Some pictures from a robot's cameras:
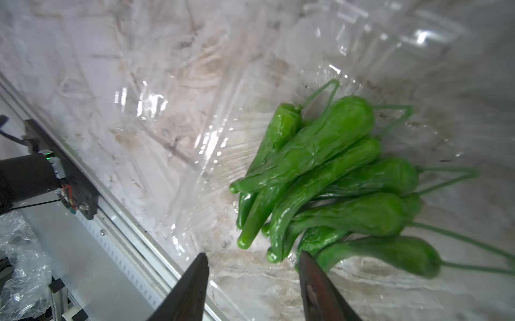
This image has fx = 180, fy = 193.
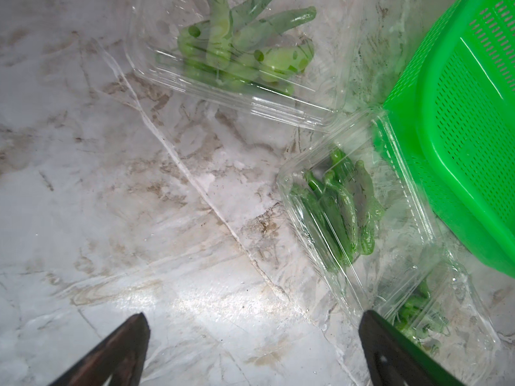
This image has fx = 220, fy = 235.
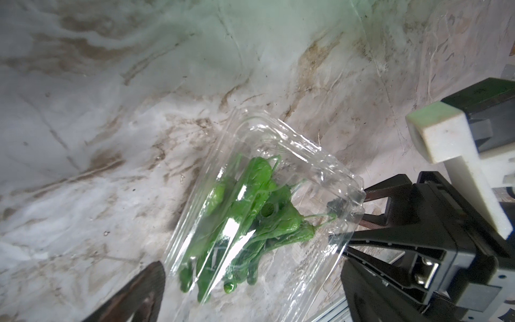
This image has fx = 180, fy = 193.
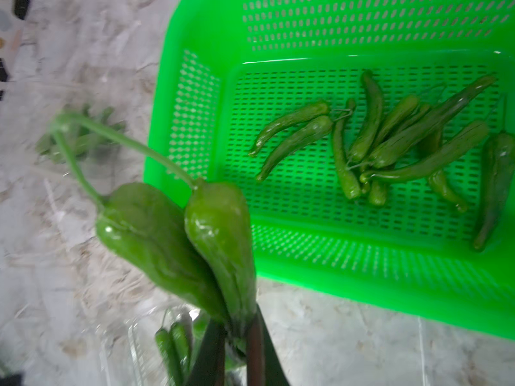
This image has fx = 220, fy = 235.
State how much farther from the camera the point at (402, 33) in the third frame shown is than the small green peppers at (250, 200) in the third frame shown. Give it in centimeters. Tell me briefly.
It's 7.1 cm farther away.
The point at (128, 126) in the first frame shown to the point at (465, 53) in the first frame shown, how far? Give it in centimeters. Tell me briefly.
About 27.6 cm.
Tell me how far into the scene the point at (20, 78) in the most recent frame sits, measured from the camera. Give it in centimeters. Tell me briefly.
Somewhere near 38.8 cm.
